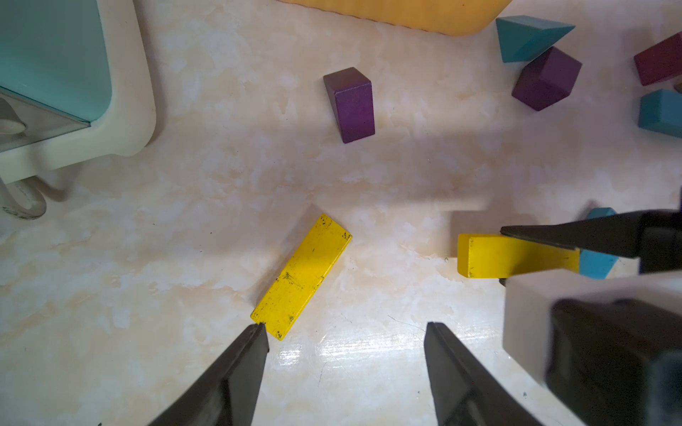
The upright purple wooden block located at (x=350, y=107) — how far ahead of the fingertips along the approach axis?
a. 7 centimeters
b. 13 centimeters
c. 42 centimeters
d. 24 centimeters
b
right of the claw: the orange-yellow plastic tub located at (x=405, y=12)?
a. No
b. Yes
b
how far ahead of the gripper tips is the orange-yellow plastic tub located at (x=405, y=12) along its axis
a. 6 centimeters
b. 10 centimeters
c. 3 centimeters
d. 17 centimeters
d
How much up or down, in end-effector terms, separates the jaws' aim from the upright purple wooden block located at (x=350, y=107)?
a. down by 7 centimeters
b. up by 7 centimeters
b
